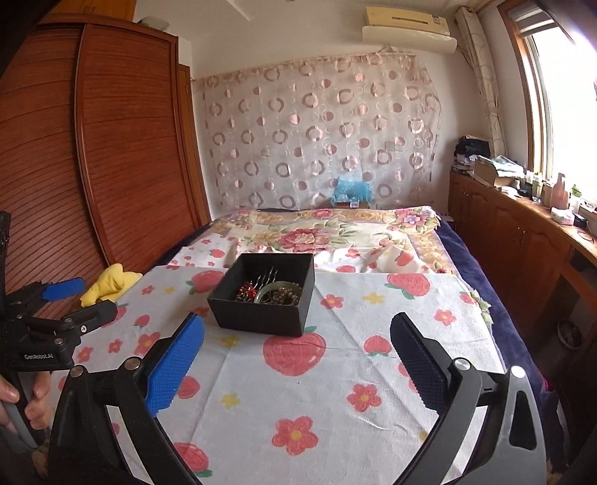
Between the black box located at (261, 317) and the yellow toy located at (112, 281), what's closest to the camera?
The black box.
Between the flowered cloth located at (335, 391) and the surface at (355, 102), what's closest to the camera?
The flowered cloth located at (335, 391).
Between the surface at (218, 376) and the surface at (380, 213), what's closest to the camera?
The surface at (218, 376).
Between the surface at (183, 258) and the surface at (289, 283), what's closest to the camera?
The surface at (289, 283).
Between the surface at (214, 147) and the surface at (401, 82), what's closest to the camera?
The surface at (401, 82).
